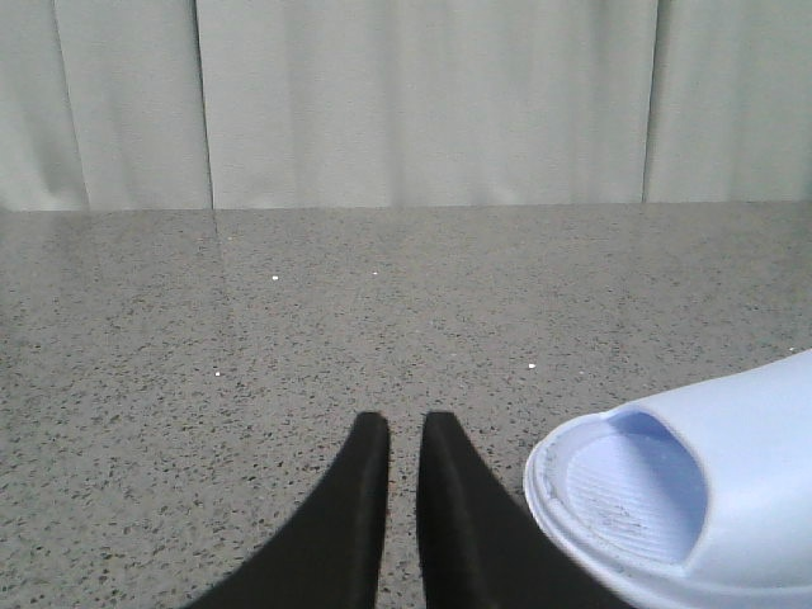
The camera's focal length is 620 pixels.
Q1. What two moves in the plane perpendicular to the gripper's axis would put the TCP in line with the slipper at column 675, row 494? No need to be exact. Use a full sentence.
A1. The in-plane displacement from the gripper axis to the slipper at column 675, row 494 amounts to 95 mm right and 75 mm down.

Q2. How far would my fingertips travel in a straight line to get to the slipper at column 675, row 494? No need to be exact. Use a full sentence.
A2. The distance from the fingertips to the slipper at column 675, row 494 is 146 mm.

